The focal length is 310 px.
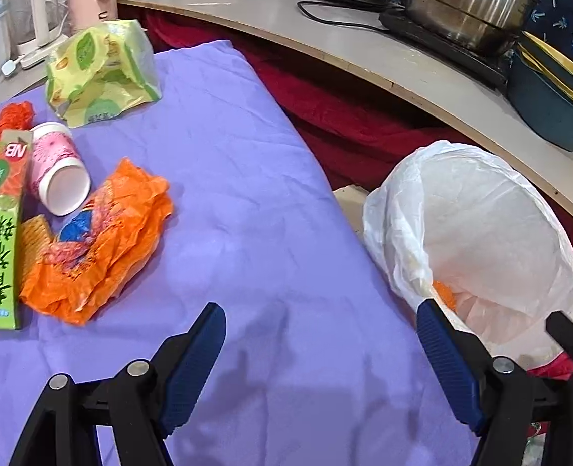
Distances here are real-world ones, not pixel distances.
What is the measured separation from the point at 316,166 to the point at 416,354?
20.3 centimetres

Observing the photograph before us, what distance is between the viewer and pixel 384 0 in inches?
23.88

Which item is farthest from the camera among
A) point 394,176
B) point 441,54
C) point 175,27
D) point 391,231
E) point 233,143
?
point 175,27

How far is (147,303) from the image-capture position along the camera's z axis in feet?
0.66

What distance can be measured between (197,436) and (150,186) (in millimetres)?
181

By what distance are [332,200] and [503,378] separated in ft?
0.78

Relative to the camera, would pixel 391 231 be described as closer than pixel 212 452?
No

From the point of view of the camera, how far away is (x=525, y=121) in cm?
39.8

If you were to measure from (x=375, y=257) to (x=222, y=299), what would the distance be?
126 millimetres

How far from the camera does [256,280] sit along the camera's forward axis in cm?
22.7

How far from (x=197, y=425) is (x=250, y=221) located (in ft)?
0.54

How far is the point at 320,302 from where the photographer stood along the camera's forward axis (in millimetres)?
224

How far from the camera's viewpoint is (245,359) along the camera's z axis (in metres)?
0.19

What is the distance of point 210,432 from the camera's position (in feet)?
0.53

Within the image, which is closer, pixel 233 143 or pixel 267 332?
pixel 267 332

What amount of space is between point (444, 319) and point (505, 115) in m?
0.48

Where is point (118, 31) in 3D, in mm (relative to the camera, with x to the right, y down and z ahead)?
(-201, -225, 259)

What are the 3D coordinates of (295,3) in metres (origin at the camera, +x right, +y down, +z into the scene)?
(0.007, -0.524, 0.568)

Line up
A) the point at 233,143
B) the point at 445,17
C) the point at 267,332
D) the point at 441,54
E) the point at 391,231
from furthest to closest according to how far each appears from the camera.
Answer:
the point at 441,54, the point at 445,17, the point at 233,143, the point at 391,231, the point at 267,332

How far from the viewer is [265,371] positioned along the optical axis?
0.19 m

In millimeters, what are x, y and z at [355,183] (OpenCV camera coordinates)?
(142, -102, 623)

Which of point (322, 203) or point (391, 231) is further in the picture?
point (322, 203)

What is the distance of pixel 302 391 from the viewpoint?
184 mm
